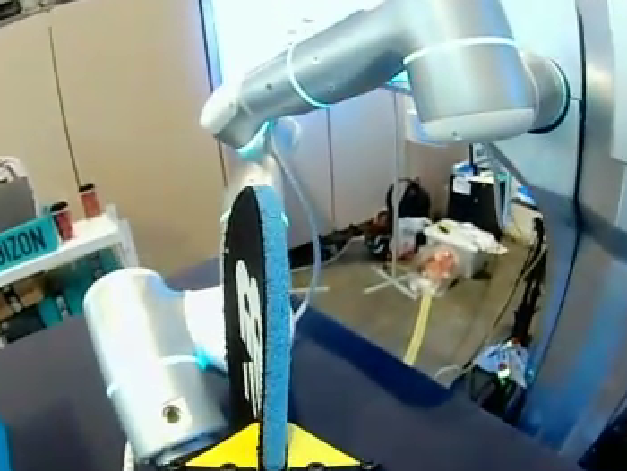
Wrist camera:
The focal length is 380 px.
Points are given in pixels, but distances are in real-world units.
Q1. dist the point at x=274, y=314 to the point at x=538, y=402? A rough figure will do.
A1. 91 cm

Q2. Is the point at x=337, y=342 further away from the camera than the point at x=274, y=314? (Y/N)
A2. Y

Q3. If I'm looking through this camera, how far away is the point at x=79, y=196? A rough figure will do.
A3. 157 cm

Q4. Let me know how far beyond the point at x=473, y=70 the point at x=210, y=316 sits along the viewing direction. A rough figure will do.
A4. 7 cm

Q5. From where this photo was taken, how far away is the point at x=454, y=224? A rough figure will do.
A5. 249 cm

